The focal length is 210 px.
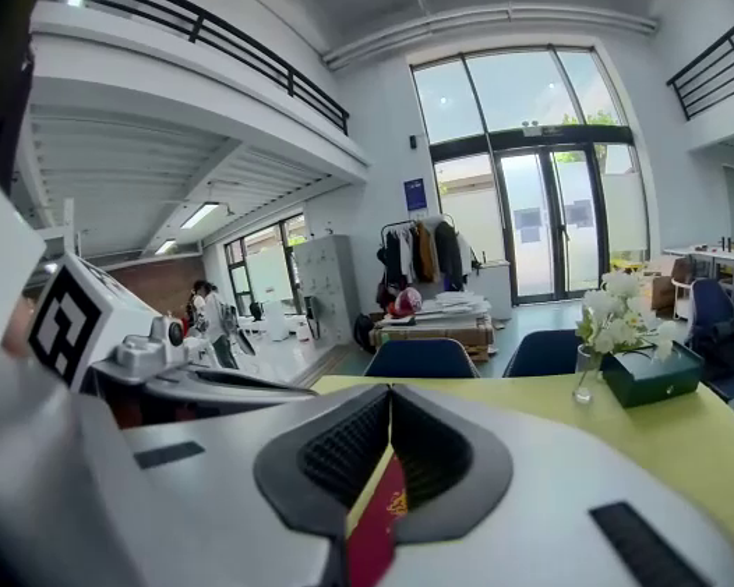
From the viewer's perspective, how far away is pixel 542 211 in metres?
2.366

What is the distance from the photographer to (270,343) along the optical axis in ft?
13.879

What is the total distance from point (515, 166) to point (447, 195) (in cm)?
118.5

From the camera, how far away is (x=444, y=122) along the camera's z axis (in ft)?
8.613

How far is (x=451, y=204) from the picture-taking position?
9.699 feet

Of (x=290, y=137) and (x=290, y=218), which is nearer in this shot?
(x=290, y=137)

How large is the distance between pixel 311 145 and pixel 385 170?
1.372 m

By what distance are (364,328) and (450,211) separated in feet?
7.294

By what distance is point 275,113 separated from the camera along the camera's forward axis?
1507 millimetres

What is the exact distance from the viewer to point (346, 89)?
9.434ft

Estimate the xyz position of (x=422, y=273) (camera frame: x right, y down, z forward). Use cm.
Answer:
(72.4, -25.8, 268.9)

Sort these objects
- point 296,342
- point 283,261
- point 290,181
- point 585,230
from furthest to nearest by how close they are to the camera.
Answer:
point 283,261
point 296,342
point 290,181
point 585,230

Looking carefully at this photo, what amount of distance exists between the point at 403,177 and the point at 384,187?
13.49 inches

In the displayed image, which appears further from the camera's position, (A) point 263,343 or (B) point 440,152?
(A) point 263,343

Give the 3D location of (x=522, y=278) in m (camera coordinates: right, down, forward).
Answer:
(2.403, -0.220, 2.729)

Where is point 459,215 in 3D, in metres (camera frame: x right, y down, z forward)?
(1.430, -1.223, 2.935)

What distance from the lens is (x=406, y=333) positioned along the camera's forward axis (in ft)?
7.012

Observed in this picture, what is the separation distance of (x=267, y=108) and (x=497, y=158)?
3095 millimetres

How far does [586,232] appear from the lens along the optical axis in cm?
207.5

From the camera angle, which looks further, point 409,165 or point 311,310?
point 311,310

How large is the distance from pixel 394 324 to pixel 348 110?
3670 mm

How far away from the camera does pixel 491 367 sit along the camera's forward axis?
1.694 m

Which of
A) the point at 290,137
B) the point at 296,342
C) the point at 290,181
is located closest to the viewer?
the point at 290,137
